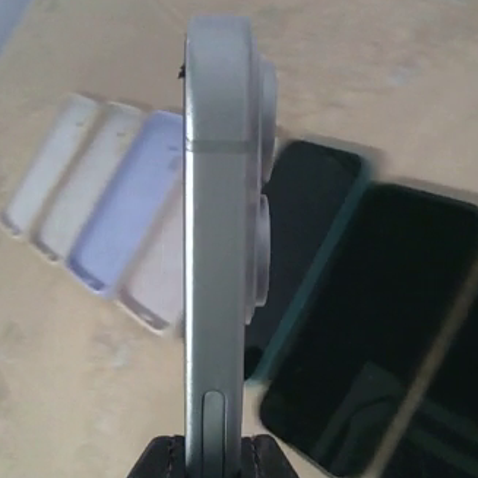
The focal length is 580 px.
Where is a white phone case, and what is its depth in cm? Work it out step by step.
Location: (72, 126)
Edge pixels: (12, 232), (87, 99)
Apparent span = sqrt((87 - 12)**2 + (232 - 99)**2) = 153 px
Physical span ~ 15.3 cm
Distance = focal length * physical span / apparent span = 580 * 15.3 / 153 = 58.0 cm
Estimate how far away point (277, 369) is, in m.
0.310
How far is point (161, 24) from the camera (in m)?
0.530
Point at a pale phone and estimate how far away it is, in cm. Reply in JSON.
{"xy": [228, 79], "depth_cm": 6.5}
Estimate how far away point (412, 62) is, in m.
0.333
